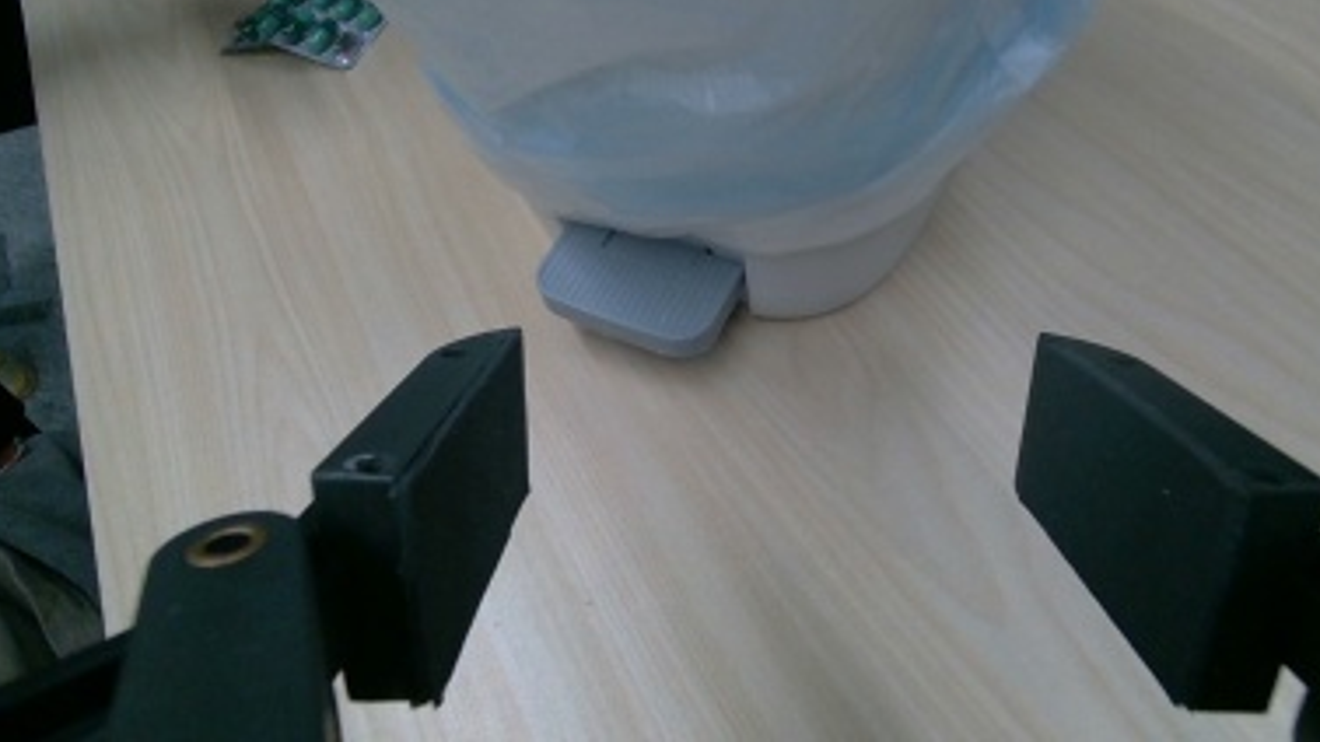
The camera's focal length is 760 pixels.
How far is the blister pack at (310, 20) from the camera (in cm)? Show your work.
Real span ≈ 6.3 cm
Endpoints: (255, 13), (380, 30)
Apparent span = √((380 − 255)² + (30 − 13)²) = 126 px
Depth = focal length × real span ÷ apparent span = 760 × 6.3 ÷ 126 = 38.0 cm
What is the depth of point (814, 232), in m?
0.220
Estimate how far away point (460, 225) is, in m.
0.317
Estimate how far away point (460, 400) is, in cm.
8.1
